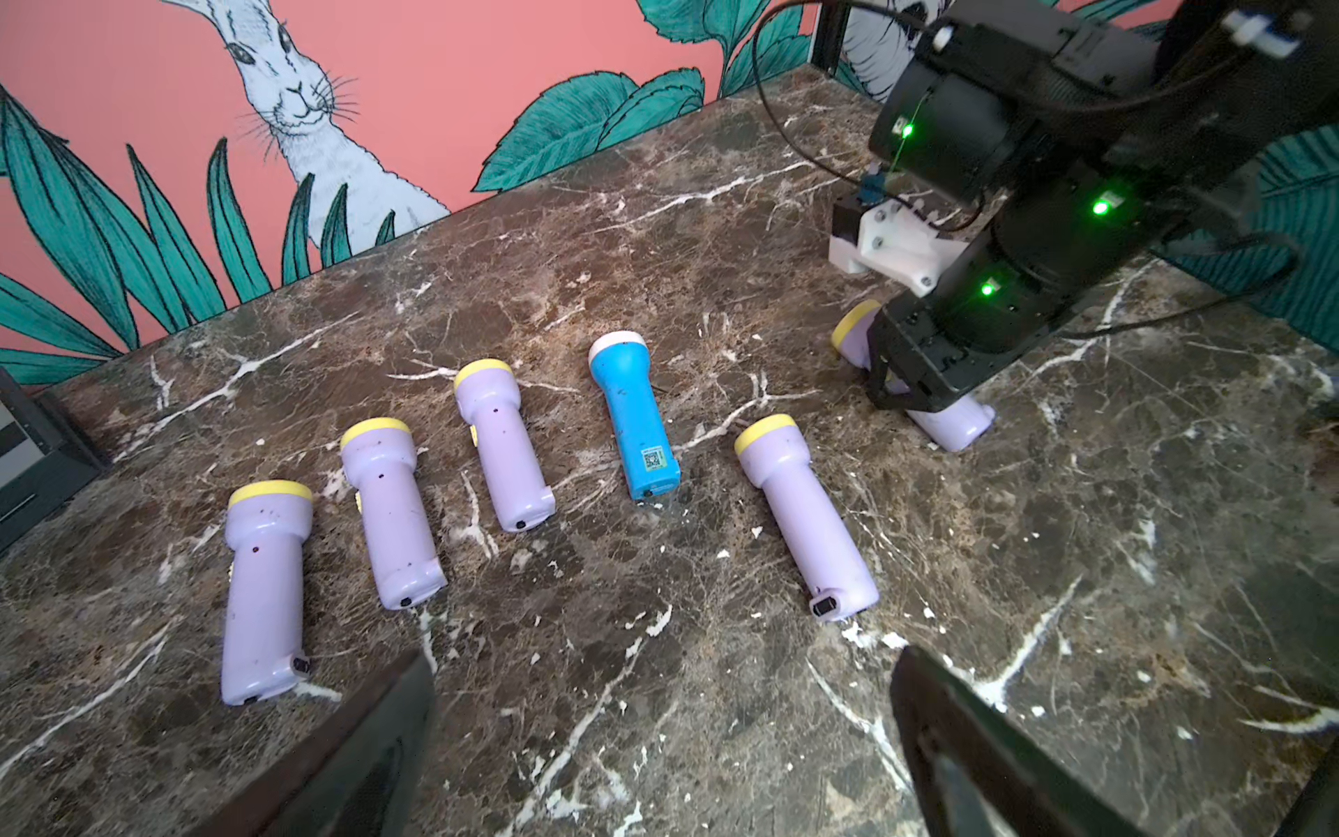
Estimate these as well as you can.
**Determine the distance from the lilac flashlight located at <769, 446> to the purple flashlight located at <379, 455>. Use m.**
0.265

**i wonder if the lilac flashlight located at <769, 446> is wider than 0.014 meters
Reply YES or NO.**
YES

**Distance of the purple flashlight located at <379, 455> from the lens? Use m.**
0.323

